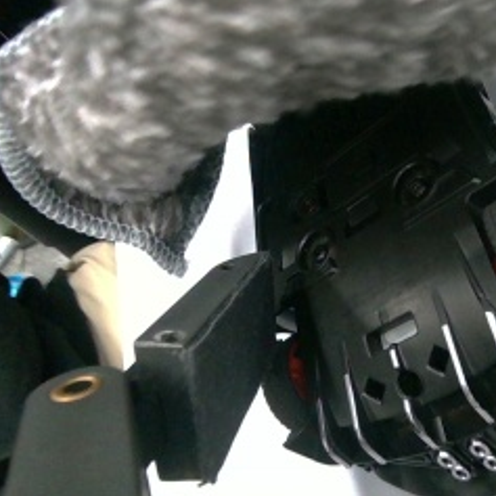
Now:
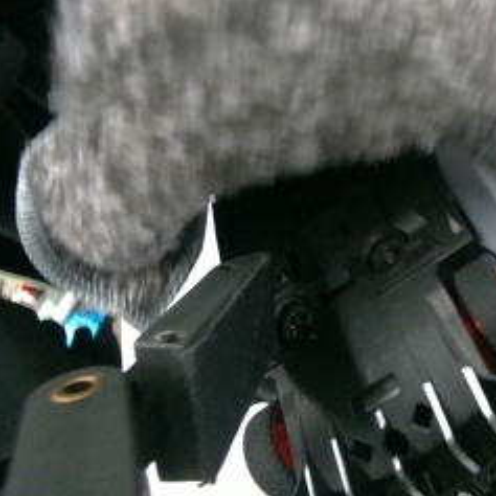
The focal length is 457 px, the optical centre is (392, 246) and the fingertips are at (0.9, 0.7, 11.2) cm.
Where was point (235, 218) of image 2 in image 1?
[265, 144]
